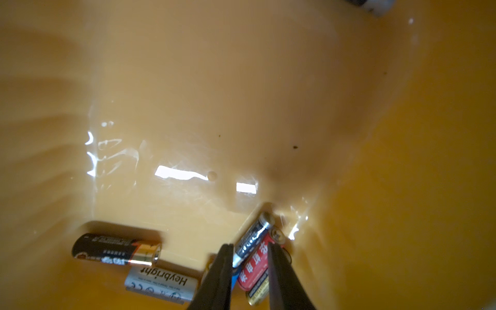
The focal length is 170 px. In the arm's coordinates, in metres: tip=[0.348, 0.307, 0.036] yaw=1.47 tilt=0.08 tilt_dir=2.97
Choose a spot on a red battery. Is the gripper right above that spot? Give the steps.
Red battery: pixel (254, 264)
Spot straight below the gripper: (248, 225)
Offset right in the picture: about 0.004 m
Offset up in the picture: about -0.026 m
Picture right, in the arm's axes = (cos(yaw), sin(yaw)) = (cos(1.47), sin(1.47)) = (0.101, 0.995)
Picture up, in the arm's axes = (-sin(yaw), cos(yaw)) = (-0.995, 0.101)
Move = offset right * picture right + offset up * picture up = 0.004 * (0.101, 0.995) + (-0.026) * (-0.995, 0.101) = (0.026, 0.001) m
New position = tip + move = (0.348, 0.307) + (0.026, 0.001) = (0.374, 0.308) m
Distance to move = sqrt(0.026^2 + 0.001^2) = 0.026 m
Lined up (within 0.02 m)? 0.026 >= 0.02, so no
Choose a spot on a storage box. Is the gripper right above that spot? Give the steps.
Storage box: pixel (241, 107)
Spot straight below the gripper: (248, 225)
Offset right in the picture: about -0.004 m
Offset up in the picture: about 0.070 m
Picture right, in the arm's axes = (cos(yaw), sin(yaw)) = (cos(1.47), sin(1.47)) = (0.101, 0.995)
Picture up, in the arm's axes = (-sin(yaw), cos(yaw)) = (-0.995, 0.101)
Move = offset right * picture right + offset up * picture up = -0.004 * (0.101, 0.995) + 0.070 * (-0.995, 0.101) = (-0.070, 0.003) m
New position = tip + move = (0.348, 0.307) + (-0.070, 0.003) = (0.278, 0.310) m
Distance to move = sqrt((-0.070)^2 + 0.003^2) = 0.070 m
Lined up (within 0.02 m)? 0.070 >= 0.02, so no
